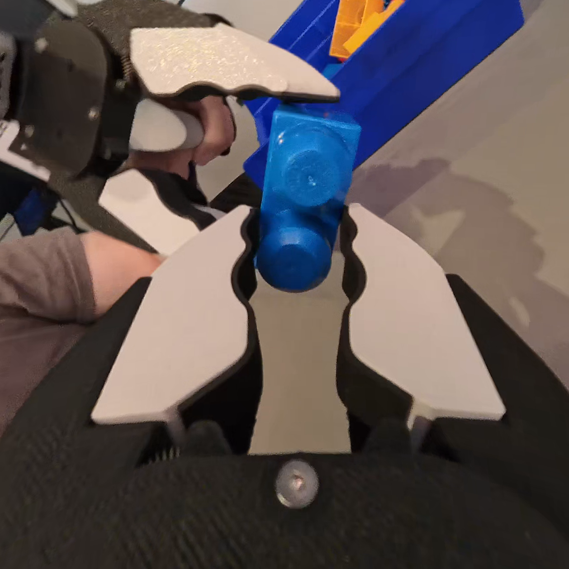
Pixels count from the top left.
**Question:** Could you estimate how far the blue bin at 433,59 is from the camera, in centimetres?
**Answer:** 28.7 centimeters

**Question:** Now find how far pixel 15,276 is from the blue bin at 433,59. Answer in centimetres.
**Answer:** 45.7 centimeters

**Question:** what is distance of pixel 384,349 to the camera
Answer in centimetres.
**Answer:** 7.6 centimeters

